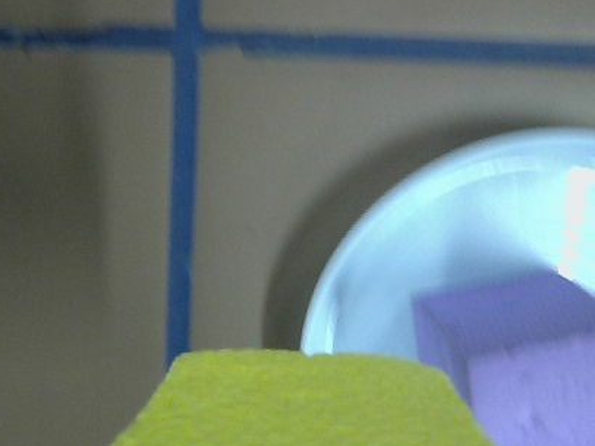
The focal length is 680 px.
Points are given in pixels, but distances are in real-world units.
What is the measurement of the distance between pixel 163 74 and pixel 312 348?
12.7 centimetres

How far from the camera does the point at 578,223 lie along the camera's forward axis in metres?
0.294

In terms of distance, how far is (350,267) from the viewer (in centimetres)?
28.2

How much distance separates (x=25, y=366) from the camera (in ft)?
0.908

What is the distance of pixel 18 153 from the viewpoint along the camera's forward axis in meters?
0.256

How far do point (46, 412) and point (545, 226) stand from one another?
22.6 cm

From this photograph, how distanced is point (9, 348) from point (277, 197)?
128mm

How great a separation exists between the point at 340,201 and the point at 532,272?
91 mm

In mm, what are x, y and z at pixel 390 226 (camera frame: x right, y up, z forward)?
(38, -2, 280)

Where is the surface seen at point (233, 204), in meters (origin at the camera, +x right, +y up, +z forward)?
(-0.026, 0.007, 0.270)

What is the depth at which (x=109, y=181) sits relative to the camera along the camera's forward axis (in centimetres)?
26.2

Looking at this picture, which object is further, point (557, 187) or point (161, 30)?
point (557, 187)

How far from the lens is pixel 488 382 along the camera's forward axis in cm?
25.3

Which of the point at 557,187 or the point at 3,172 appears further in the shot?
the point at 557,187

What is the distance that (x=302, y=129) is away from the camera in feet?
0.873

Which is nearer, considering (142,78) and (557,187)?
(142,78)

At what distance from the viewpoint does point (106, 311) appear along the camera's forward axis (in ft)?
0.902

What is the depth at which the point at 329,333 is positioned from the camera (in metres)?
0.291

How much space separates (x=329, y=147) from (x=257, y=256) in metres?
0.052

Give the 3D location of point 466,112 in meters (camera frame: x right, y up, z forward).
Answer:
(0.067, 0.044, 0.274)
